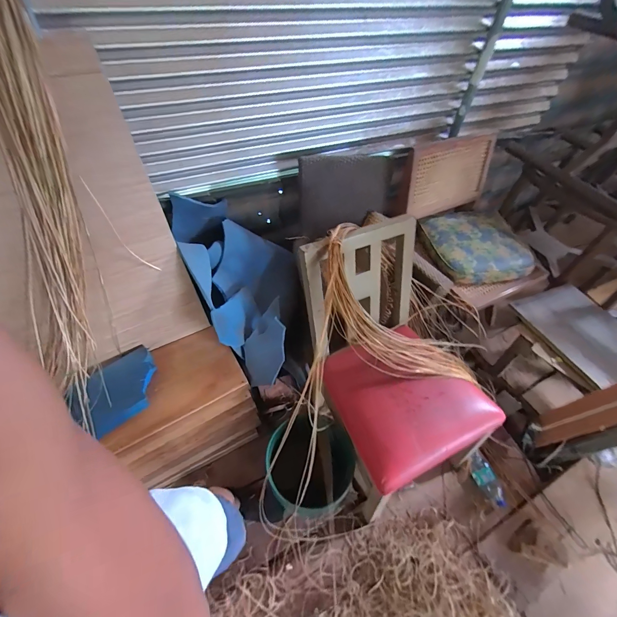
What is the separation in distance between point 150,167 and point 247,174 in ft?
1.150

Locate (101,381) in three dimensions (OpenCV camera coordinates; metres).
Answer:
(-0.687, 0.243, 1.038)

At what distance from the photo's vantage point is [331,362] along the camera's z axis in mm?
1070

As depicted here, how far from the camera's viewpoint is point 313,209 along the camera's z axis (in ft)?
4.492

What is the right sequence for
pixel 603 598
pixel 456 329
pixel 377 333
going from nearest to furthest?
pixel 377 333 → pixel 603 598 → pixel 456 329

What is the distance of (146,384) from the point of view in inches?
41.84

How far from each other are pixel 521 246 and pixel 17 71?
177.5 cm

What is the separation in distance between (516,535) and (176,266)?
4.998 feet

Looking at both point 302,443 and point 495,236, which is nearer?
point 302,443

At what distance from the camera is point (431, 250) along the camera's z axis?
139.2 centimetres

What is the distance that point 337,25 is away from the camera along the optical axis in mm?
901

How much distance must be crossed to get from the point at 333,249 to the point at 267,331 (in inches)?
15.70

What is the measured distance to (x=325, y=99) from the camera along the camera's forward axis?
1133 mm

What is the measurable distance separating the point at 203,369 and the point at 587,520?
4.999 feet

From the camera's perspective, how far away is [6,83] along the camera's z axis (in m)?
0.736

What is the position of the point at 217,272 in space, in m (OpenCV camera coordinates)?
(-0.345, -0.138, 1.184)

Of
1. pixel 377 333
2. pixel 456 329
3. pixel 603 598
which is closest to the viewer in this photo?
pixel 377 333

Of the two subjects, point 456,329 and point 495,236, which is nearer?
point 495,236

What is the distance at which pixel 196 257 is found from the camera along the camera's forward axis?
3.863 feet

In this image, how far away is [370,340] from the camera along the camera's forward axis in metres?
0.924

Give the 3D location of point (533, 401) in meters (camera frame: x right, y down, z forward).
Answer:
(1.072, 0.441, 1.486)

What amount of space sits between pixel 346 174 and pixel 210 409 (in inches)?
40.72

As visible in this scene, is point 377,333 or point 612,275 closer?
point 377,333
